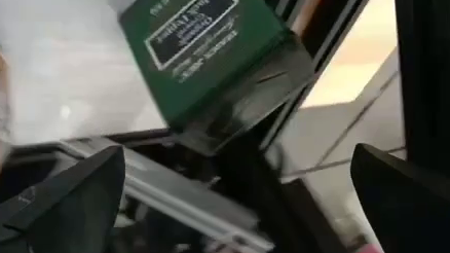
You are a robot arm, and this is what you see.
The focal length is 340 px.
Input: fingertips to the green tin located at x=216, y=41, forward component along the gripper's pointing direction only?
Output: 48 millimetres
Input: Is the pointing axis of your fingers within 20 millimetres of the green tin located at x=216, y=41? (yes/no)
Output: no
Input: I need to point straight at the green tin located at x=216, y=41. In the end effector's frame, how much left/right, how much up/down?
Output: 9 millimetres left / 32 millimetres up
